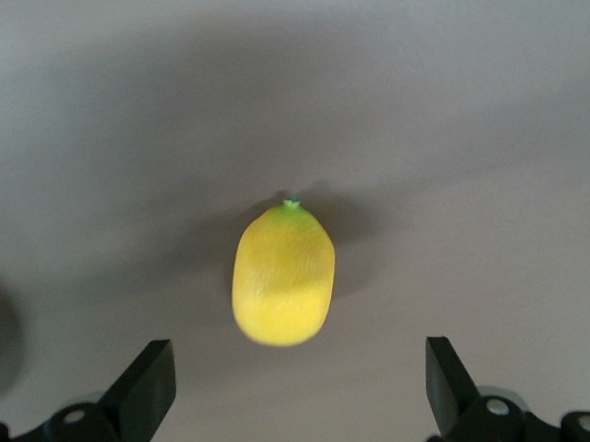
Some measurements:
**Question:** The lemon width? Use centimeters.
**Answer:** about 5.7 cm

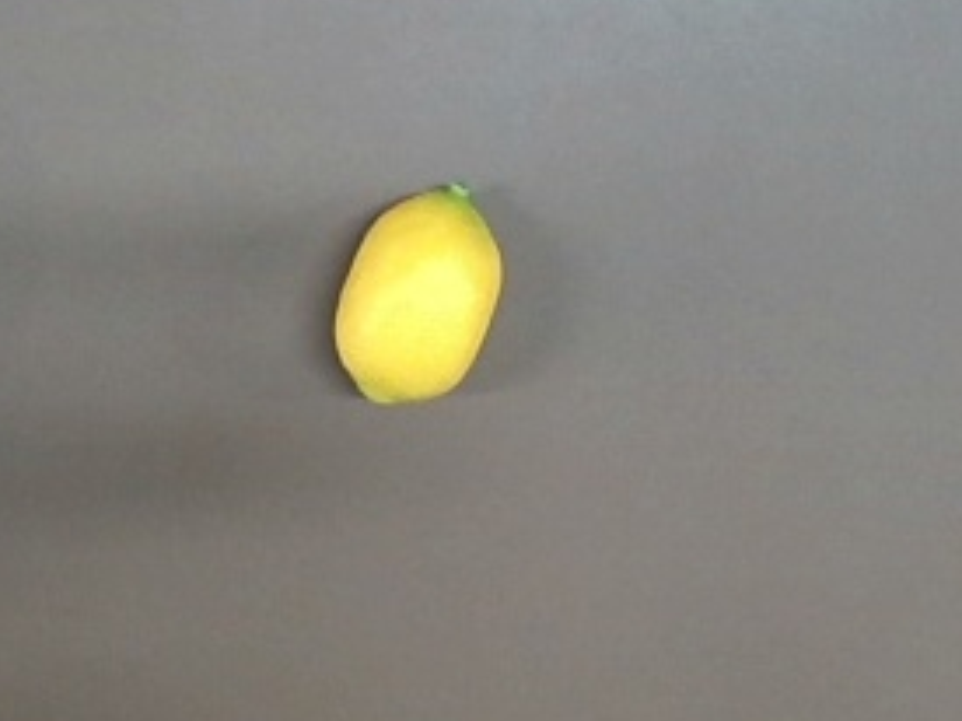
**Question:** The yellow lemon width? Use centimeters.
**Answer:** about 5.9 cm

